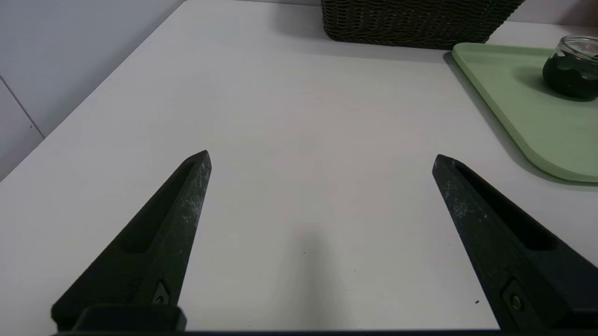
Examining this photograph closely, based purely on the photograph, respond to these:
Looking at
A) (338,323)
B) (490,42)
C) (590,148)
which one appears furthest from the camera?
(490,42)

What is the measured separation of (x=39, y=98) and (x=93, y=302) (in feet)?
0.995

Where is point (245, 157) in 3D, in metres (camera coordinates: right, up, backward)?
(-0.045, 0.011, -0.261)

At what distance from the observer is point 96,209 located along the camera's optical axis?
0.700 feet

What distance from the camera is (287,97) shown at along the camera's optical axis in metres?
0.332

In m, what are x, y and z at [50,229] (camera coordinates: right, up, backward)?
(-0.166, -0.040, -0.200)

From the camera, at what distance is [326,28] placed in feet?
1.478

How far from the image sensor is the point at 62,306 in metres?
0.060

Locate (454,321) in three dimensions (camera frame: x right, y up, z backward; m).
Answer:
(0.089, -0.087, -0.170)

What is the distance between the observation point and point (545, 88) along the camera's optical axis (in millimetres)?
371

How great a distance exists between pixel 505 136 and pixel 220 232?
0.945ft

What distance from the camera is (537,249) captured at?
79mm

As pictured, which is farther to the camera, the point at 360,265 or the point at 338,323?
the point at 360,265

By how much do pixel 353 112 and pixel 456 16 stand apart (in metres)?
0.226

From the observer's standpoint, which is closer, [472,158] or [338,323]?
[338,323]

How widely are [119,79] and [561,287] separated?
1.331ft

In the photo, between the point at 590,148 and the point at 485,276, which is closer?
the point at 485,276

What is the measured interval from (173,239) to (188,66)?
1.115 ft

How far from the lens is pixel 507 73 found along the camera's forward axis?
397 millimetres

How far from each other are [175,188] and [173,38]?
415 mm

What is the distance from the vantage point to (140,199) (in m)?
0.222

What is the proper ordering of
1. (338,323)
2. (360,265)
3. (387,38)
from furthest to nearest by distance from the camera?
(387,38)
(360,265)
(338,323)

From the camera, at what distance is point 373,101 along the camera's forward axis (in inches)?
13.15
